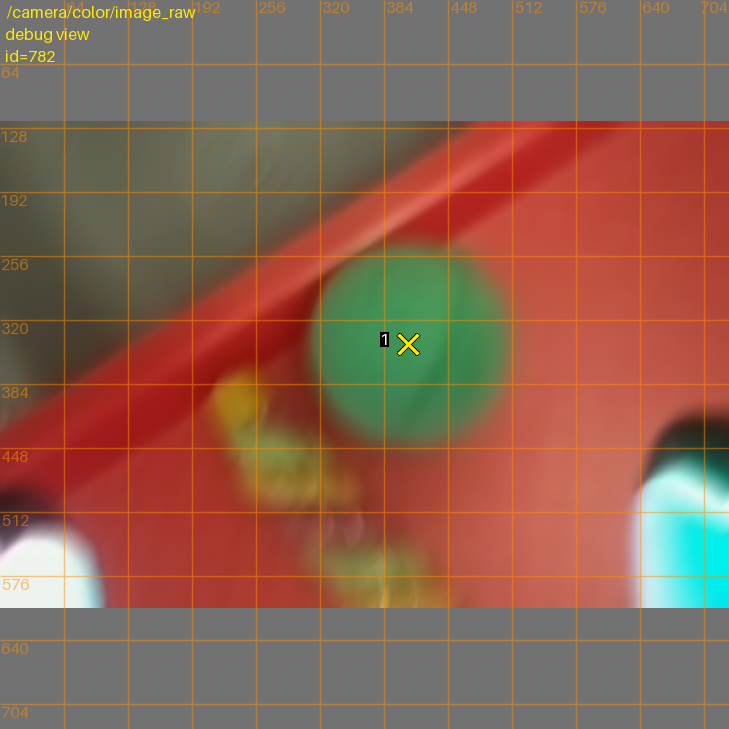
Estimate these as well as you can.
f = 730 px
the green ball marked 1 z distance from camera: 5 inches
